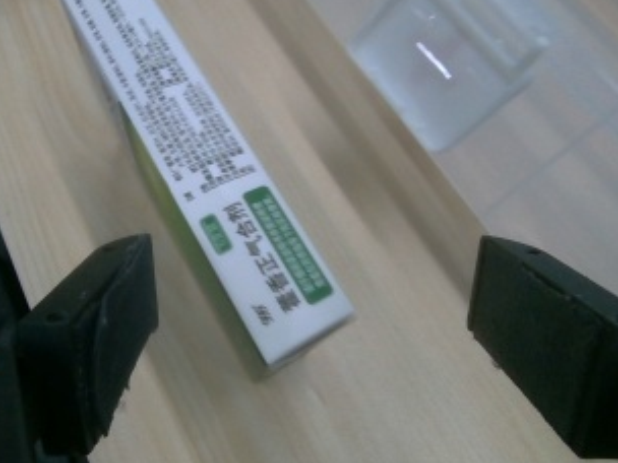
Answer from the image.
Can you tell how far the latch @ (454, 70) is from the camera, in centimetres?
18cm, roughly.
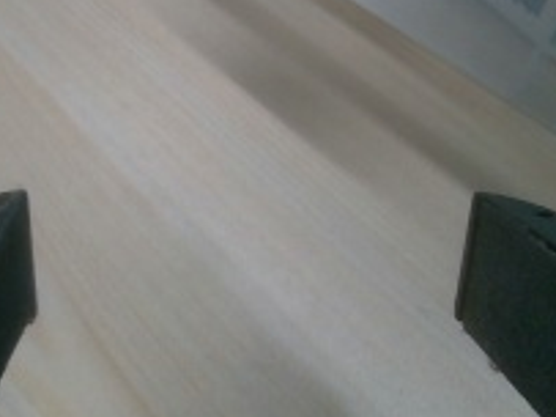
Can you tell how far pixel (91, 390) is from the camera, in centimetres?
15cm, roughly.
